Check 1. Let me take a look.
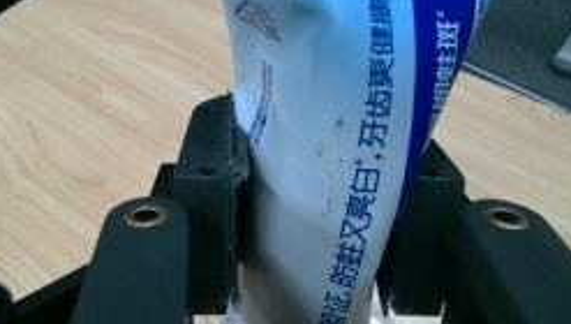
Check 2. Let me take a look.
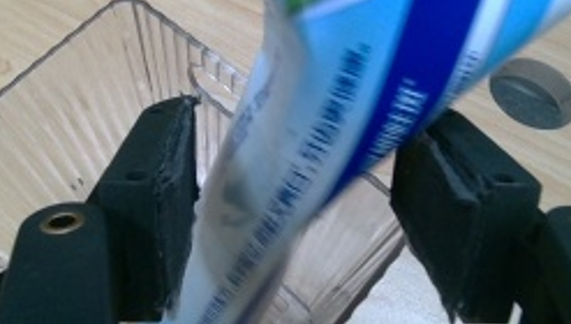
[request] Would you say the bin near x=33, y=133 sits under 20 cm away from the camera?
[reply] yep
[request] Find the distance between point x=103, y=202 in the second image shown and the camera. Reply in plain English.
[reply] About 7.2 cm from the camera.
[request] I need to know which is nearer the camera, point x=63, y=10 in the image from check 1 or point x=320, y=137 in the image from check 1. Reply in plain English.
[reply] Point x=320, y=137 in the image from check 1 is nearer.
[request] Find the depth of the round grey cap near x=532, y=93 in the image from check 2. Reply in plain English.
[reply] I'd estimate 30.2 cm.
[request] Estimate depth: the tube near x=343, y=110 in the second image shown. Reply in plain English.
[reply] Somewhere near 7.2 cm.
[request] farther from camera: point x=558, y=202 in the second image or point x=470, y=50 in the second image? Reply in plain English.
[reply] Point x=558, y=202 in the second image is more distant.
